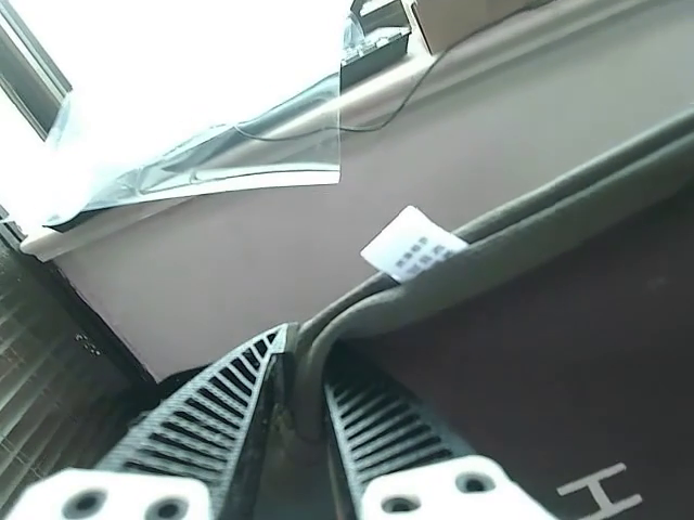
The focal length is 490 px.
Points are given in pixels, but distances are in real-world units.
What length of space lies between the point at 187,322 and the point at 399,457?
95.8 centimetres

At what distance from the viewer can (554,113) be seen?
2.379 ft

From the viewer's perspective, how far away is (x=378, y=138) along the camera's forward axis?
2.469ft

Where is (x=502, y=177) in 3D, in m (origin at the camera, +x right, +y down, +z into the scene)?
(0.249, -0.124, 0.783)

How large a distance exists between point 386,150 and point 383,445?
0.705m

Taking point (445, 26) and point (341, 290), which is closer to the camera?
point (445, 26)

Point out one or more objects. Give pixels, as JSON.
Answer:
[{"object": "dark shirt", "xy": [564, 359]}]

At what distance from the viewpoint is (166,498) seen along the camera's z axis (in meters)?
0.071

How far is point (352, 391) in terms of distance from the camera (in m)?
0.105

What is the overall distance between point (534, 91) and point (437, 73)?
14.7 cm

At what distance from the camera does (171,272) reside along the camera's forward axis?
0.914 m

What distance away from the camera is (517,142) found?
751 mm

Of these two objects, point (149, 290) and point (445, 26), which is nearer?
point (445, 26)

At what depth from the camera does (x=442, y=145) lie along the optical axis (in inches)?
29.78

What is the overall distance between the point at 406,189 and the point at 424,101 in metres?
0.144

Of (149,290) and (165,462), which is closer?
(165,462)

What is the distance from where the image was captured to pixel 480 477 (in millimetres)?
78

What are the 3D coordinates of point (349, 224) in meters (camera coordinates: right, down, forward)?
(0.006, -0.052, 0.843)
